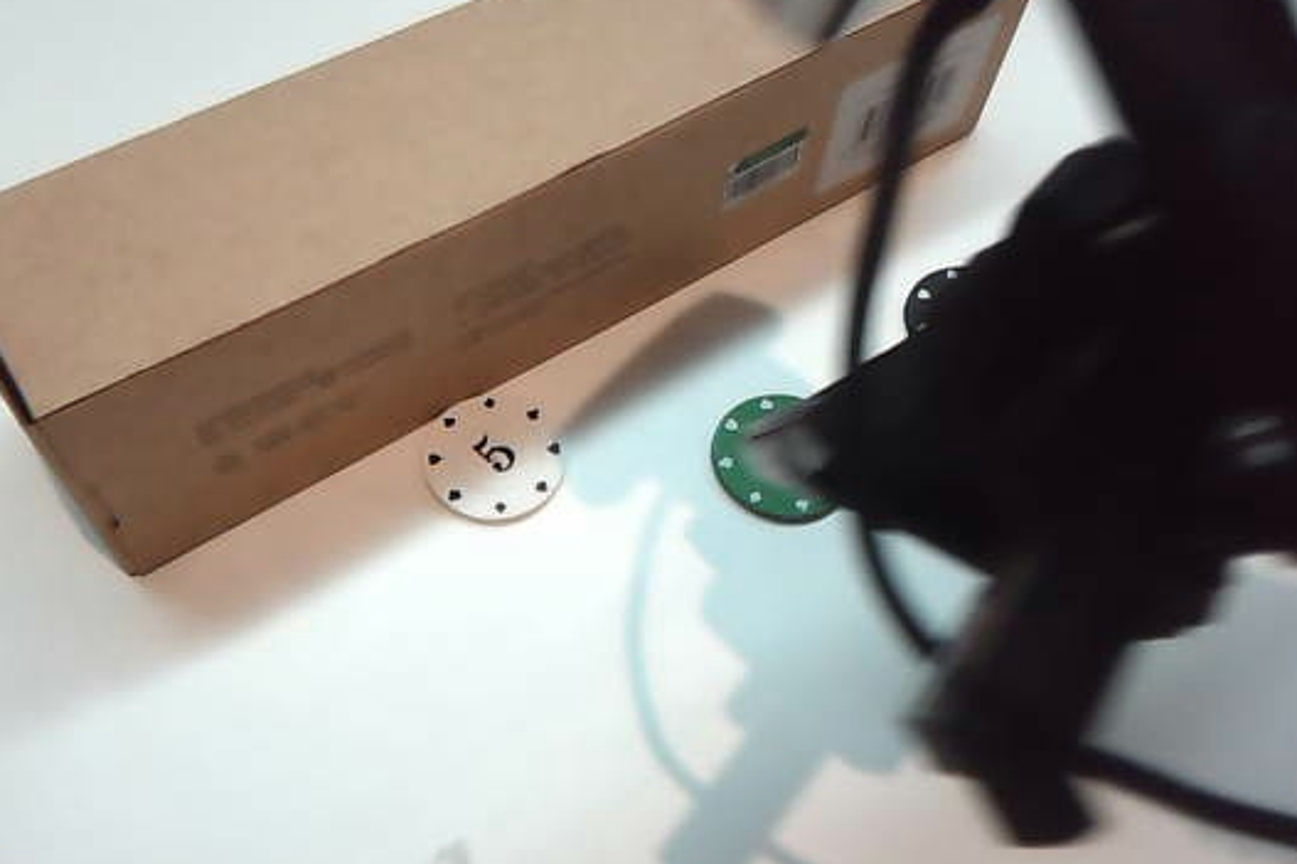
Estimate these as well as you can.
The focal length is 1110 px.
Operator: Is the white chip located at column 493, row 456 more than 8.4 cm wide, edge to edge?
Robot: No
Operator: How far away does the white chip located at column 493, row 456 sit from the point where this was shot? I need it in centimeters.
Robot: 29.6 cm
